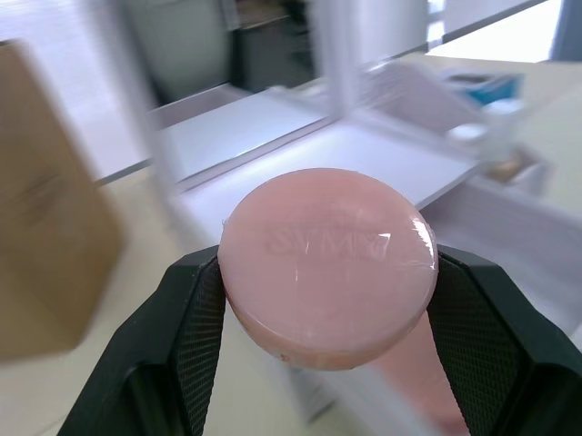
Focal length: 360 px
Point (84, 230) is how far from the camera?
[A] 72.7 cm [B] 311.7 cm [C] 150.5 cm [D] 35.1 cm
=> D
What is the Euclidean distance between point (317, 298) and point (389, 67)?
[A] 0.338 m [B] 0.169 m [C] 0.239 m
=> A
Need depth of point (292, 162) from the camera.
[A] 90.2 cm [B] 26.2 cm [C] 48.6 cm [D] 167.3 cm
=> B
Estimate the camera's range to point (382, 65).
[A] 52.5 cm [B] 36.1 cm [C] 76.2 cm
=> B
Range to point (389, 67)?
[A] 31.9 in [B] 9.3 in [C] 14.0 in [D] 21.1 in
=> C
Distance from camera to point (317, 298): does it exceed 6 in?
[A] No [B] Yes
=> A
